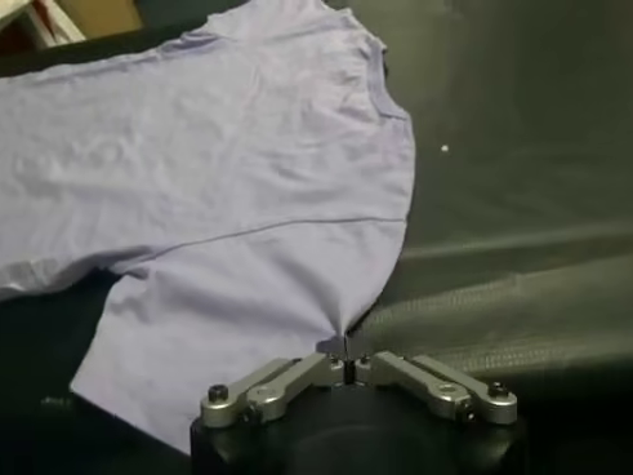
Point (607, 355) or point (575, 96): which one is nearer the camera?
Answer:
point (607, 355)
Point (103, 315) or point (447, 355): which one is nearer the camera?
Answer:
point (447, 355)
Point (137, 272) or point (352, 50): which one is nearer the camera?
Answer:
point (137, 272)
How far from the camera would you say point (320, 310) is in centimetres? Number only.
Answer:
26.1
How far does point (320, 310) sit from point (103, 315) in centimetres? Number only.
Answer:
13.7
